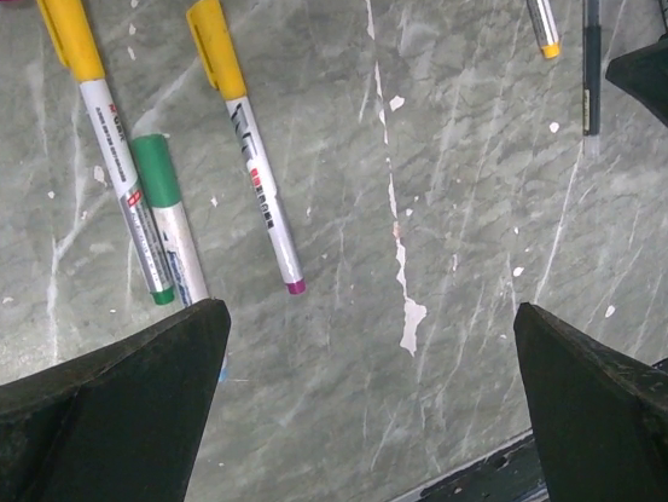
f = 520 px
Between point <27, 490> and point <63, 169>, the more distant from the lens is point <63, 169>.
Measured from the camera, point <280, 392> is 29.6 centimeters away.
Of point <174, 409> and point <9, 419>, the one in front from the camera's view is point <9, 419>.
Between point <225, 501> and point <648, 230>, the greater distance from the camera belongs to point <648, 230>.
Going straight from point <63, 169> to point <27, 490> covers 18.3 centimeters.
